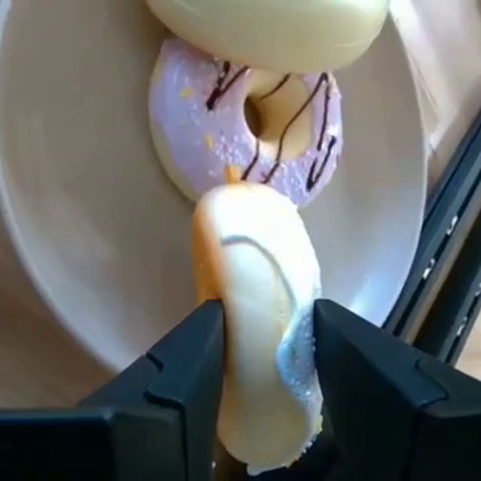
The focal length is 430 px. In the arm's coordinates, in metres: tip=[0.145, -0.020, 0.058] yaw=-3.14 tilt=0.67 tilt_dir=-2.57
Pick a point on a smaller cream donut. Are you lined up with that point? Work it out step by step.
Smaller cream donut: at (253, 289)
Where the gripper would land if lowered vertically: (275, 314)
Error right in the picture ≈ -0.008 m
Error up in the picture ≈ 0.007 m
Picture right, in the arm's axes = (cos(yaw), sin(yaw)) = (cos(-3.14), sin(-3.14)) = (-1.000, -0.002)
Picture up, in the arm's axes = (-sin(yaw), cos(yaw)) = (0.002, -1.000)
Move = error right × picture right + error up × picture up = -0.008 × (-1.000, -0.002) + 0.007 × (0.002, -1.000) = (0.008, -0.007) m
Goal = tip + move = (0.145, -0.020) + (0.008, -0.007) = (0.153, -0.027) m
Distance to move = √(0.008² + (-0.007)²) = 0.011 m
Lined up (within 0.02 m)? 0.011 < 0.02, so yes
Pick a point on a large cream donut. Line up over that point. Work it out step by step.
Large cream donut: at (265, 20)
Where the gripper would land if lowered vertically: (275, 314)
Error right in the picture ≈ 0.007 m, after correcting for the viewing angle (in raw pixels, the point is left of the landing spot)
Error up in the picture ≈ 0.081 m
Picture right, in the arm's axes = (cos(yaw), sin(yaw)) = (cos(-3.14), sin(-3.14)) = (-1.000, -0.002)
Picture up, in the arm's axes = (-sin(yaw), cos(yaw)) = (0.002, -1.000)
Move = error right × picture right + error up × picture up = 0.007 × (-1.000, -0.002) + 0.081 × (0.002, -1.000) = (-0.007, -0.081) m
Goal = tip + move = (0.145, -0.020) + (-0.007, -0.081) = (0.138, -0.101) m
Distance to move = √((-0.007)² + (-0.081)²) = 0.081 m
Lined up to begin with (within 0.02 m)? 0.081 ≥ 0.02, so no
